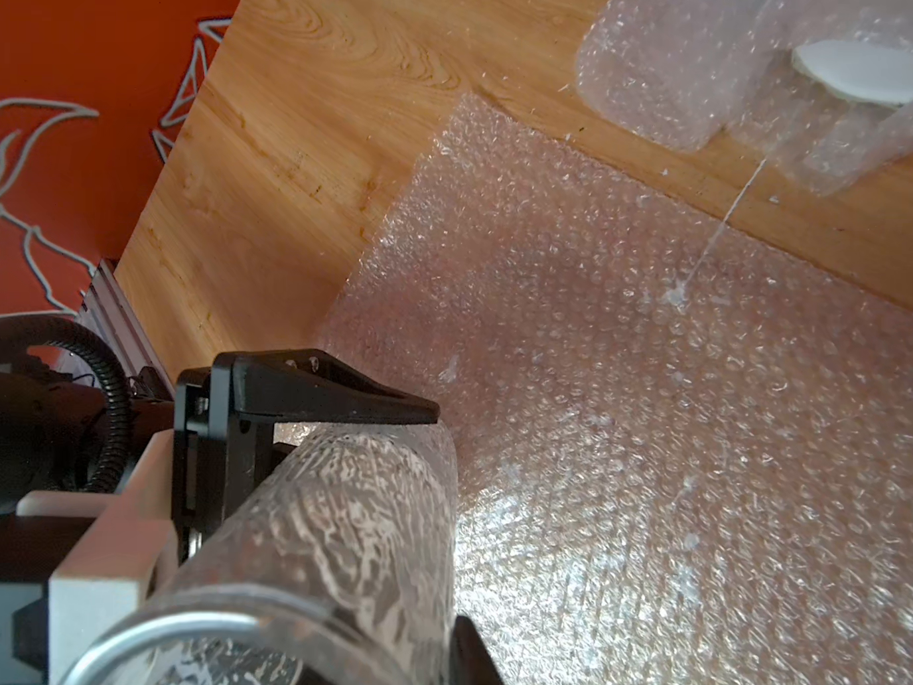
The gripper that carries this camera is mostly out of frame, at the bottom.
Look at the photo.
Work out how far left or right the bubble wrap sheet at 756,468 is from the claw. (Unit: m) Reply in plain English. In the left-right direction, the bubble wrap sheet at 756,468 is displaced from the claw by 0.176 meters to the right.
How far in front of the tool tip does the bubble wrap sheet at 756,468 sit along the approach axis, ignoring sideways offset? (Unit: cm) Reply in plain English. Along where the gripper points, the separation between its tips and the bubble wrap sheet at 756,468 is 12.1 centimeters.
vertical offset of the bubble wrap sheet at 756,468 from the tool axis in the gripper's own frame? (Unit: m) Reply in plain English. The TCP, moving up or down in the gripper's frame to center on the bubble wrap sheet at 756,468, needs to go 0.045 meters down.
